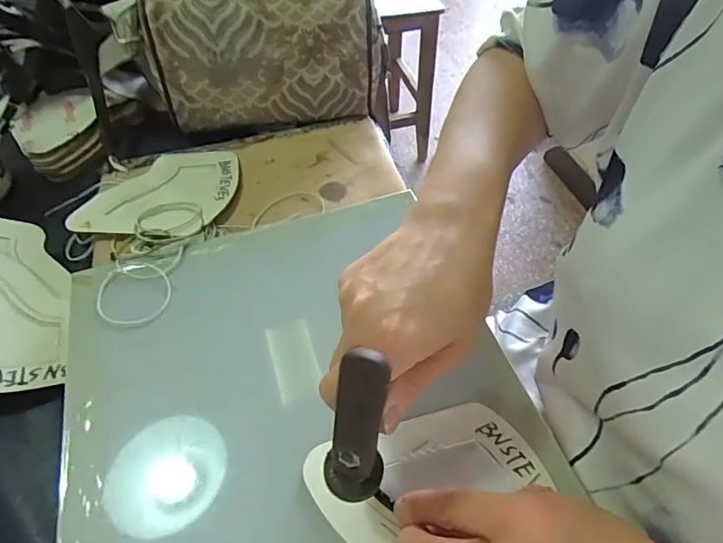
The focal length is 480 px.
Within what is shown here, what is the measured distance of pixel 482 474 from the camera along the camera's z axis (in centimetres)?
27.8

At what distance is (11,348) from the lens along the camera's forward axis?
0.370m

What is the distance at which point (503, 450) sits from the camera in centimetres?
28.5

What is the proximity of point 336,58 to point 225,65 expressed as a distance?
11.1 cm

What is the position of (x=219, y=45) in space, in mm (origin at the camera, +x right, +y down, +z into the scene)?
(-139, -224, 485)

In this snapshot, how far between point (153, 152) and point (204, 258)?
0.202m

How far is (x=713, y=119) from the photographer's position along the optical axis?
18.7 centimetres

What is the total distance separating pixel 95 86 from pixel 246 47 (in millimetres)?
167

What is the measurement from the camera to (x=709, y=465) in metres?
0.190

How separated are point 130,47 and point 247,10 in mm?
122

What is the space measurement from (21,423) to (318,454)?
0.232 m

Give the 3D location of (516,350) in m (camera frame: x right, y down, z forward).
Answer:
(0.136, 0.069, 0.412)

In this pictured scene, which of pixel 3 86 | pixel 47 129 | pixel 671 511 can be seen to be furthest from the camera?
pixel 3 86

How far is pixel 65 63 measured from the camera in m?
0.533

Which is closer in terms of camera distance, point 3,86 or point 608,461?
point 608,461

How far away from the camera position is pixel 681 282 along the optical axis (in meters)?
0.200

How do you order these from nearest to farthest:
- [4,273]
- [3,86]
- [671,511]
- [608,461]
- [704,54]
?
[704,54] < [671,511] < [608,461] < [4,273] < [3,86]

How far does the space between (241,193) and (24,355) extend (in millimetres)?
216

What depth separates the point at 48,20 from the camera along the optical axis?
1.791ft

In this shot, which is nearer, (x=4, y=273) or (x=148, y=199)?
(x=4, y=273)

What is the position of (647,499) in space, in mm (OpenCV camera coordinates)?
(155, 123, 251)

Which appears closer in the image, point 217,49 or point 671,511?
point 671,511

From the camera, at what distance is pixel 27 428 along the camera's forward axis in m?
0.358
